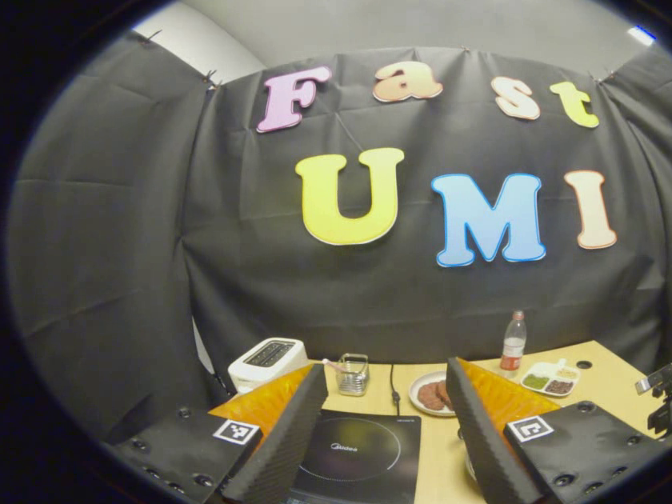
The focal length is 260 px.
- please estimate depth for pixel (324,104)
A rough figure will do.
- 81 cm.
- please estimate depth for pixel (323,442)
A rough figure will do.
- 38 cm.
- please estimate depth for pixel (316,110)
A rough figure will do.
- 81 cm.
- please estimate depth for pixel (312,111)
A rough figure will do.
- 82 cm.
- please estimate depth for pixel (442,153)
A rough figure will do.
- 70 cm.
- please estimate depth for pixel (496,417)
A rough figure will do.
- 7 cm.
- please estimate depth for pixel (230,258)
A rough figure will do.
- 89 cm.
